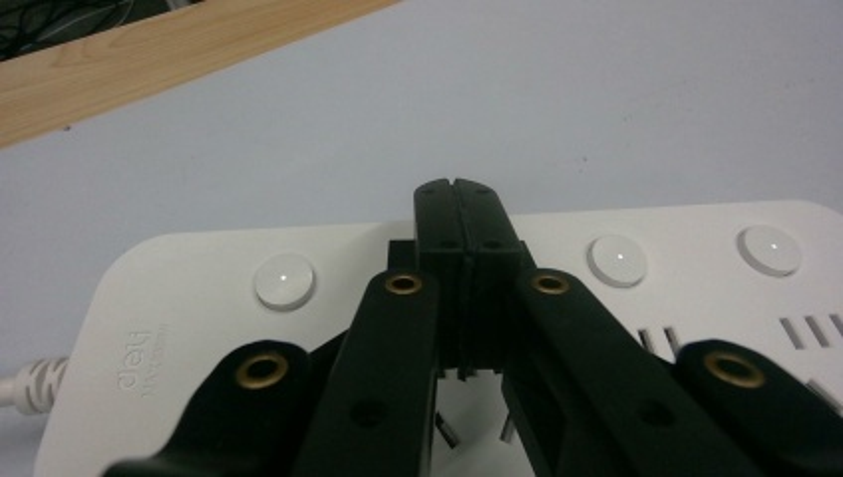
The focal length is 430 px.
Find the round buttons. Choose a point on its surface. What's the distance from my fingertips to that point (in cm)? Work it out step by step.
Where the fingertips would meet: at (460, 246), depth: about 11.2 cm
Round buttons: at (283, 279), depth: about 10.5 cm
Forward = object depth - fingertip depth = 10.5 - 11.2 = -0.7 cm
Right of the fingertips: about -4.3 cm
Down from the fingertips: about 0.8 cm
Distance = sqrt(forward^2 + right^2 + down^2) = sqrt((-0.7)^2 + (-4.3)^2 + 0.8^2) = 4.4 cm
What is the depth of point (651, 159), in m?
0.179
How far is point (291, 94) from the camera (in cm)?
19.6
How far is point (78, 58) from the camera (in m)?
0.232
